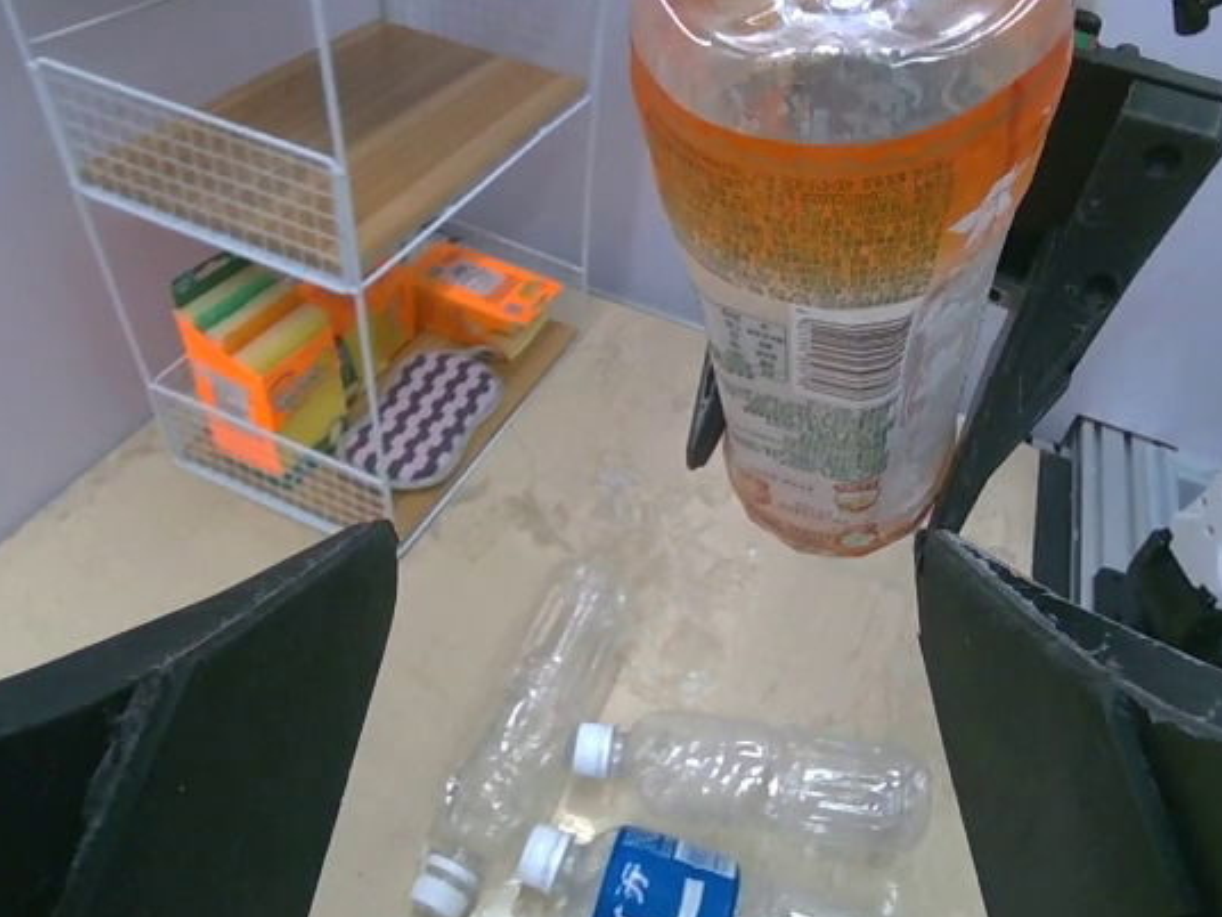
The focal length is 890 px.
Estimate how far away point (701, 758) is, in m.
0.565
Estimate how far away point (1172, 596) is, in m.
0.570
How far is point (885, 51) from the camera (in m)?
0.108
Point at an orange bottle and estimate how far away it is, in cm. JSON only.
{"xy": [851, 19], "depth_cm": 11.2}
